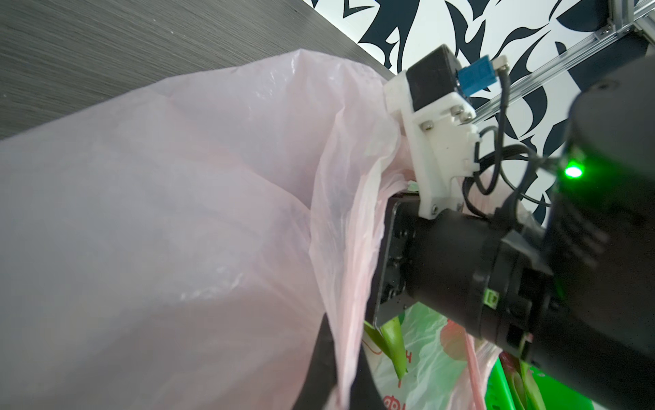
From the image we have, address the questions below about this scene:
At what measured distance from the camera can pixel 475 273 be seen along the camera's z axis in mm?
105

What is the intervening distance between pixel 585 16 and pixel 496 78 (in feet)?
2.60

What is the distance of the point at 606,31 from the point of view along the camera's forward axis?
23.52 inches

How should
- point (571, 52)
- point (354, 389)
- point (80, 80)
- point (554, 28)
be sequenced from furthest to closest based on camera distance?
point (571, 52) → point (554, 28) → point (80, 80) → point (354, 389)

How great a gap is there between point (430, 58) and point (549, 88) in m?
0.85

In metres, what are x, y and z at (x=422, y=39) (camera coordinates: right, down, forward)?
(0.211, -0.359, 0.565)

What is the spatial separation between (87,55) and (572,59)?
3.349ft

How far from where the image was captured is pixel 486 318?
10.3 cm

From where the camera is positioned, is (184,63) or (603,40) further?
(603,40)

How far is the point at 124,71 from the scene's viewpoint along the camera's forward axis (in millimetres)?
185

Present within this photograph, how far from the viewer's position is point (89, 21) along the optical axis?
7.16 inches

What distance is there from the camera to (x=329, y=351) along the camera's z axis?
69 millimetres

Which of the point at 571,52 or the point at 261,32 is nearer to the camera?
the point at 261,32

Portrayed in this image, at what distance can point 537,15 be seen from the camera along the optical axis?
556mm

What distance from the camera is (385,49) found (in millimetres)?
570

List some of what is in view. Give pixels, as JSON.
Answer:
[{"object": "dragon fruit", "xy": [394, 341]}]

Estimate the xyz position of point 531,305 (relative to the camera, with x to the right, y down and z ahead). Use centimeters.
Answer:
(8.0, 4.2, 9.4)

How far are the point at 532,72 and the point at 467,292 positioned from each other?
902 millimetres
